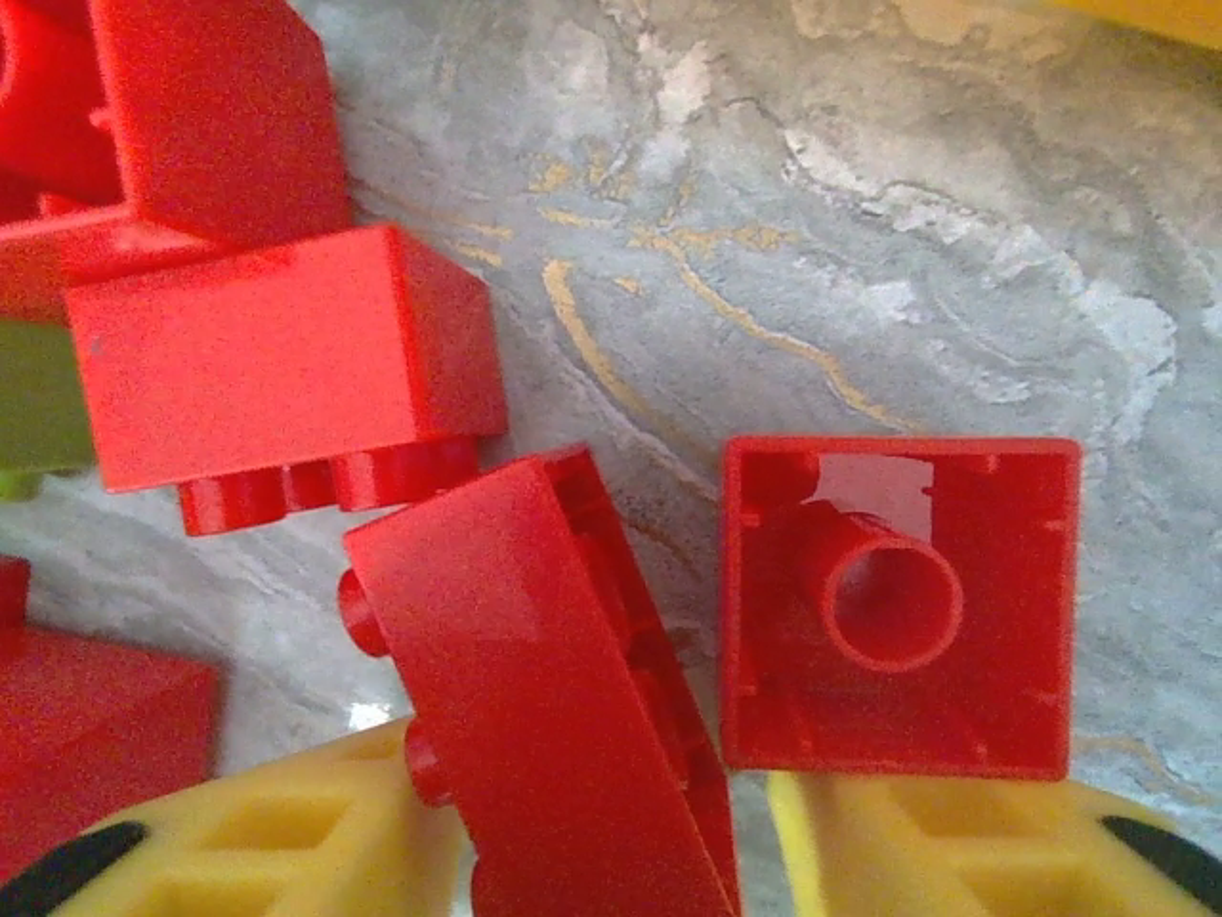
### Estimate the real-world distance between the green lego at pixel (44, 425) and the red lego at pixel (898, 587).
0.100 m

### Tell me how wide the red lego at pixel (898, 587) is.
0.031 m

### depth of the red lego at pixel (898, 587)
0.075 m

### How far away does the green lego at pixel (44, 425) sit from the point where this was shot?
0.090 m

